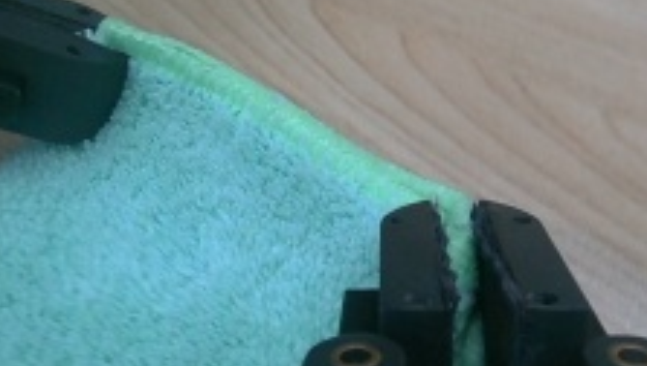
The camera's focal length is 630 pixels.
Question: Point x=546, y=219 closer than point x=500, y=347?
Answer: No.

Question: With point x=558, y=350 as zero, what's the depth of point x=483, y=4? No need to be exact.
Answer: By about 3 in.

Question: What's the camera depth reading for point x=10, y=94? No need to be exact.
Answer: It's about 5 in away.

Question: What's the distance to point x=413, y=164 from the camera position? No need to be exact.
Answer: Maybe 5 in.

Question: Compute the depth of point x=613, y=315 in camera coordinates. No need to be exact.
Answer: Estimated at 4 in.

